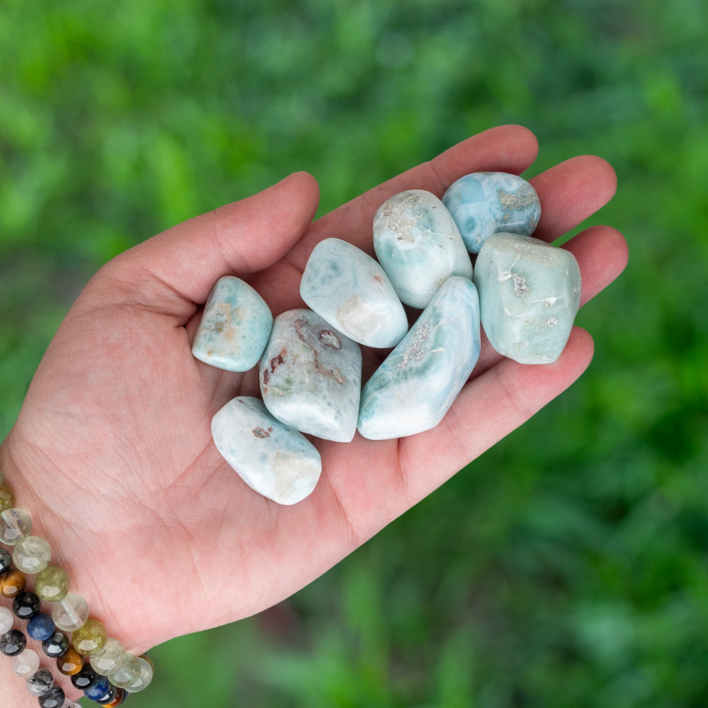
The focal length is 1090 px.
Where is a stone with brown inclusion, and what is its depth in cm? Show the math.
Location: (311, 376)
Edges: (289, 310), (337, 441)
Size in pixels = sqrt((337 - 289)**2 + (441 - 310)**2) = 140 px
Physical size ~ 3.3 cm
Distance = focal length * physical size / size in pixels = 1090 * 3.3 / 140 = 25.7 cm
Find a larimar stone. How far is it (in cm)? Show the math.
Location: (425, 367)
Edges: (377, 439), (475, 289)
Size in pixels = sqrt((475 - 377)**2 + (439 - 289)**2) = 179 px
Physical size ~ 4.3 cm
Distance = focal length * physical size / size in pixels = 1090 * 4.3 / 179 = 26.2 cm
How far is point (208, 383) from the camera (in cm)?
26.7
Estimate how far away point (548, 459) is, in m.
0.324
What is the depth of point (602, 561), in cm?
31.0
